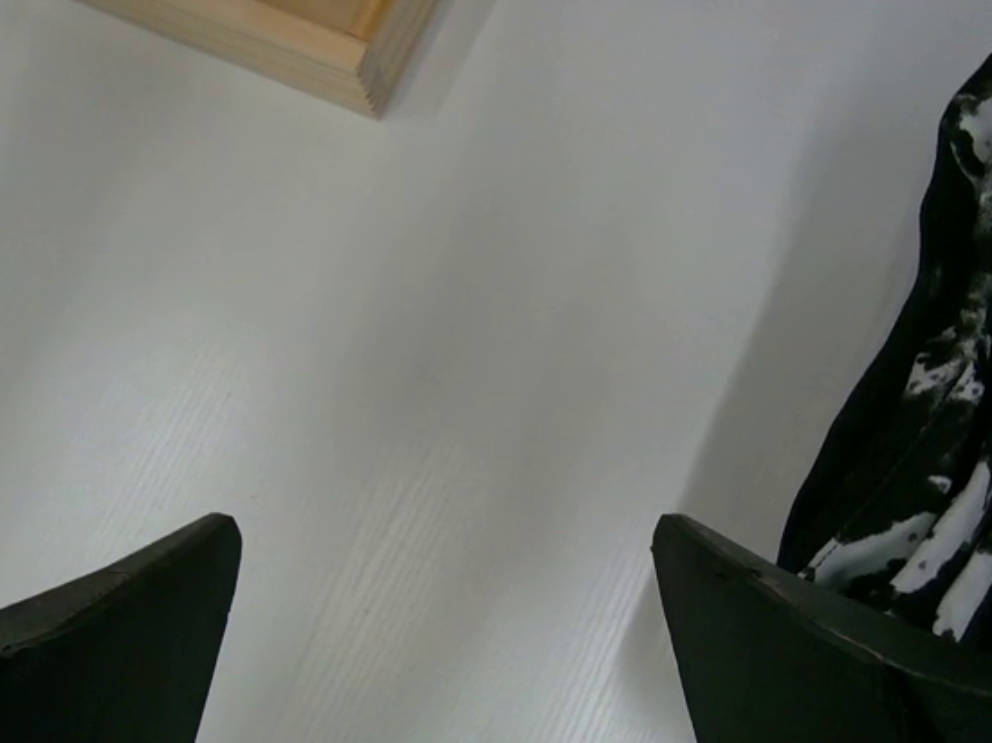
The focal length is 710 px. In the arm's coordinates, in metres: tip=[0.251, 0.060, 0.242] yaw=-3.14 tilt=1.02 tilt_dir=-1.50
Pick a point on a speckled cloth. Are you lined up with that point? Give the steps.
Speckled cloth: at (913, 520)
Spot straight below the gripper: (496, 536)
Gap right in the image ≈ 0.147 m
Gap up in the image ≈ 0.006 m
Image right, in the arm's axes = (cos(yaw), sin(yaw)) = (cos(-3.14), sin(-3.14)) = (-1.000, -0.002)
Image up, in the arm's axes = (-sin(yaw), cos(yaw)) = (0.002, -1.000)
Move = gap right × image right + gap up × image up = 0.147 × (-1.000, -0.002) + 0.006 × (0.002, -1.000) = (-0.147, -0.006) m
Target = tip + move = (0.251, 0.060) + (-0.147, -0.006) = (0.104, 0.054) m
Distance to move = √((-0.147)² + (-0.006)²) = 0.147 m
Lined up (within 0.02 m)? 0.147 ≥ 0.02, so no
